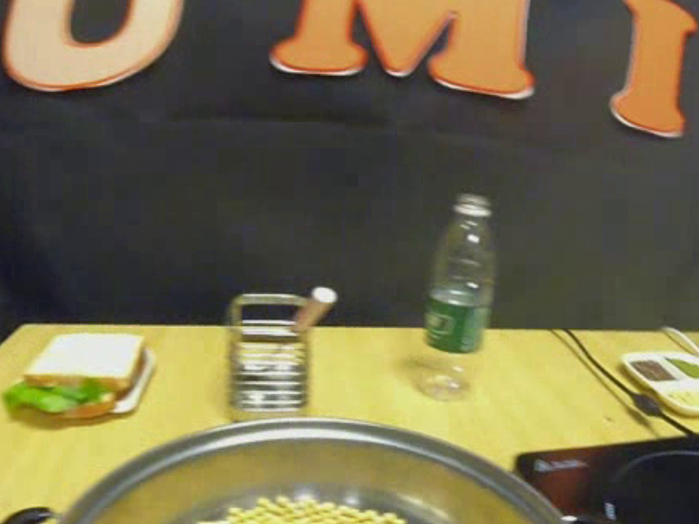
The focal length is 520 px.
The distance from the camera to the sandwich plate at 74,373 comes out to 40 centimeters.
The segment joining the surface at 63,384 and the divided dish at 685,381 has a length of 69 centimeters.
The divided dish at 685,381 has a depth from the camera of 52 centimeters.
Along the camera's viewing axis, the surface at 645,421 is 47 centimeters out.
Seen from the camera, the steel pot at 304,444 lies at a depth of 31 centimeters.
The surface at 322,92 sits 69 centimeters from the camera.
